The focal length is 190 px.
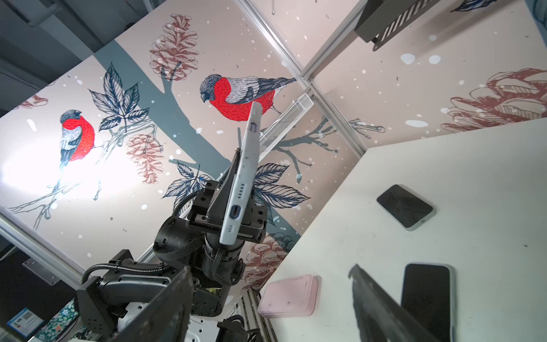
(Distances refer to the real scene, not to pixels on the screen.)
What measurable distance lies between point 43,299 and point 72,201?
0.311m

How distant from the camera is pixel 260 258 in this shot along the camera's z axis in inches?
30.49

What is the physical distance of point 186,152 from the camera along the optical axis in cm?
71.3

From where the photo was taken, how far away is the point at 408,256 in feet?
1.302

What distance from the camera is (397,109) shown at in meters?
0.643

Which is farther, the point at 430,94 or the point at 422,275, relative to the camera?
the point at 430,94

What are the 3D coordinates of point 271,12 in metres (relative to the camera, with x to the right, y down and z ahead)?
(0.000, -0.553, 0.732)

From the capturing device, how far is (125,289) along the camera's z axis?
329mm

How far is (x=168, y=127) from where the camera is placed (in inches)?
27.53

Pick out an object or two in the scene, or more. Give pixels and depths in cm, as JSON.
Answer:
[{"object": "bare black phone", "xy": [426, 295], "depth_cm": 32.0}, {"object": "pink flat box", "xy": [288, 295], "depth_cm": 52.8}]

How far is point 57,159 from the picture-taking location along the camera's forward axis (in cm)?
60.5

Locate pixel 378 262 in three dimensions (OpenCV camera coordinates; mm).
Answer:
(242, 199, 436)

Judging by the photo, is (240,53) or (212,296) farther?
(240,53)

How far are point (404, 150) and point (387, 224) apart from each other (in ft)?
0.972

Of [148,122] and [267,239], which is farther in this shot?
[267,239]

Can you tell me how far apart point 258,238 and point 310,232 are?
0.521 m

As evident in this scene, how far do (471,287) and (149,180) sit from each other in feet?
2.762

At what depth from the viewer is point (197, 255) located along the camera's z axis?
0.293 meters
